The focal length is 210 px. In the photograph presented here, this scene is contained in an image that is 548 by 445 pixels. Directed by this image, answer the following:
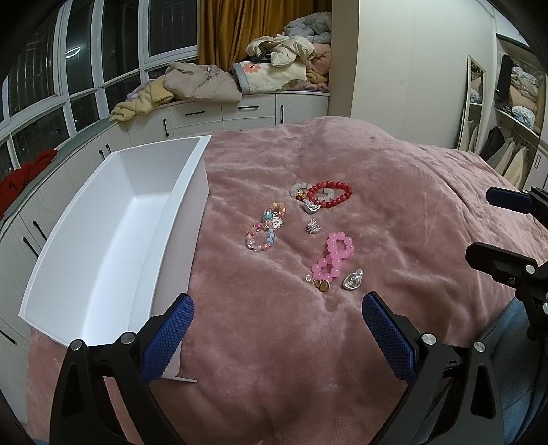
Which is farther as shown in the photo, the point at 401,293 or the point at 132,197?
the point at 132,197

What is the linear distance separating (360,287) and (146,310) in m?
0.212

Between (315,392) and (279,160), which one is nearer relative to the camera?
(315,392)

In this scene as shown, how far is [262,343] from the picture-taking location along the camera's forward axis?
174mm

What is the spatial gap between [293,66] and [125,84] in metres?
1.593

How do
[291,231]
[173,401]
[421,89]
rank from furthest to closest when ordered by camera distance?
1. [421,89]
2. [291,231]
3. [173,401]

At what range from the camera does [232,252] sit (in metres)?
0.243

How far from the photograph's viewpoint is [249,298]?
206 millimetres

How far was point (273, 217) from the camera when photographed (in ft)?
0.954

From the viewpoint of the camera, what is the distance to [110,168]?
239mm

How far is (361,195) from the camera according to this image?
1.049 ft

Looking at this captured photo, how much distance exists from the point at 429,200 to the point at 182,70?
4.982 feet

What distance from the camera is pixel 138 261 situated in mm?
237

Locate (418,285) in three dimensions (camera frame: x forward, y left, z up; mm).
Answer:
(203, -169, -60)

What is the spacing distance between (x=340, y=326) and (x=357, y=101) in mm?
1153

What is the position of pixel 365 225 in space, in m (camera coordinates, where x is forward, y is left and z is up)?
(0.283, -0.129, 0.014)

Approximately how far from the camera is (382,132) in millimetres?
427

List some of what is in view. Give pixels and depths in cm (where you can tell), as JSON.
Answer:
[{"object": "pink blanket", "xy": [308, 342], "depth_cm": 17.4}, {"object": "pastel bead bracelet", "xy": [266, 227]}, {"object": "white open box", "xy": [113, 233], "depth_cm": 26.0}, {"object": "silver ingot charm", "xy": [353, 280], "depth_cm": 22.9}, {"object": "small silver charm", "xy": [313, 227], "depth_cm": 28.4}, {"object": "pink bead bracelet", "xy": [331, 257]}]
